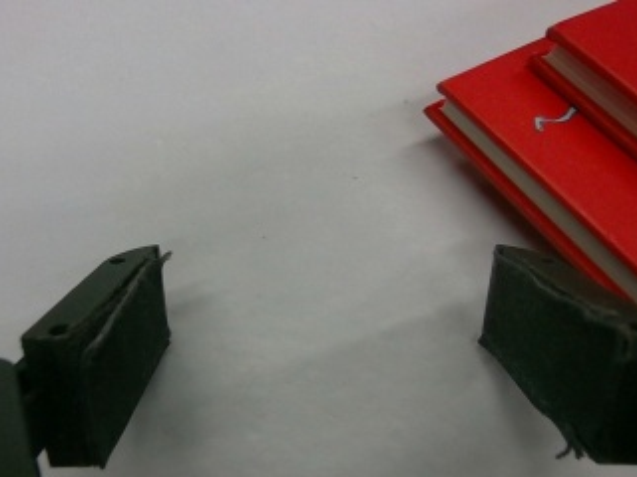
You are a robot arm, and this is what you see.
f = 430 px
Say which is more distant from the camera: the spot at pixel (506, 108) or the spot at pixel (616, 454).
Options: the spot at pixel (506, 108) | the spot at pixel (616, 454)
the spot at pixel (506, 108)
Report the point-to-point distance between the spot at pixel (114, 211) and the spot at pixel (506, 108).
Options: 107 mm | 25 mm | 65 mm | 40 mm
107 mm
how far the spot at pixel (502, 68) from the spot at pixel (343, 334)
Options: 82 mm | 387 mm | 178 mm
82 mm
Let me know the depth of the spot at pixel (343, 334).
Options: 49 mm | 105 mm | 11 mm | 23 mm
105 mm
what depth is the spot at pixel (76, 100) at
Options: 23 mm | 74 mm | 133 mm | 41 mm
133 mm
